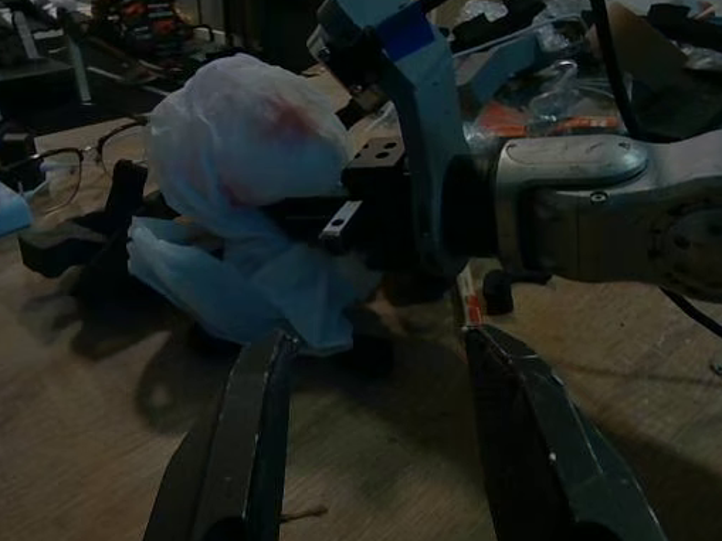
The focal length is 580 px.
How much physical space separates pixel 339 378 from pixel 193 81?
0.161 metres

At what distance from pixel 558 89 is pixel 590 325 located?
0.249 m

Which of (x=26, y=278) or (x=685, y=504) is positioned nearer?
(x=685, y=504)

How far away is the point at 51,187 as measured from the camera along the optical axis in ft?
1.482

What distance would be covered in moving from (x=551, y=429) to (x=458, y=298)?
259mm

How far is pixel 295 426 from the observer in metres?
0.246

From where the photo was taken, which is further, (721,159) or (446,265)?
(446,265)

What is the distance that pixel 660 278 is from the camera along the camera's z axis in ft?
0.756

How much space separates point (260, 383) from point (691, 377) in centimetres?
26.4

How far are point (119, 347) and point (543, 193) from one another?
217mm

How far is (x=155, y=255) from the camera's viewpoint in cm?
26.8

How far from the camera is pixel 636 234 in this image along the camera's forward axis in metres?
0.225

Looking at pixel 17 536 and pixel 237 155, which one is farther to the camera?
pixel 237 155

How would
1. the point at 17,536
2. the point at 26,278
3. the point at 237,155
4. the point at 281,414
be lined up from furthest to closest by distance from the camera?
the point at 26,278
the point at 237,155
the point at 17,536
the point at 281,414

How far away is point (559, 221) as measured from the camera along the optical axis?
237mm

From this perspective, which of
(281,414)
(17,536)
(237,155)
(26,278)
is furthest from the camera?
(26,278)

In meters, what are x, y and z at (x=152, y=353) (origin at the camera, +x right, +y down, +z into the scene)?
(-0.106, 0.042, 0.290)

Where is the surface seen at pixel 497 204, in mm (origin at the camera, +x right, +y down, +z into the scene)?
(57, -28, 246)

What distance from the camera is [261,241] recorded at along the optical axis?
0.933 ft

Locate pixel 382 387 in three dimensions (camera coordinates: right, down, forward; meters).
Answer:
(0.010, 0.054, 0.269)

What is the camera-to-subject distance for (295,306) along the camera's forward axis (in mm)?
280

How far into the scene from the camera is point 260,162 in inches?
10.48

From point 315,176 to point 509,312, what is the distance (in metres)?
0.137
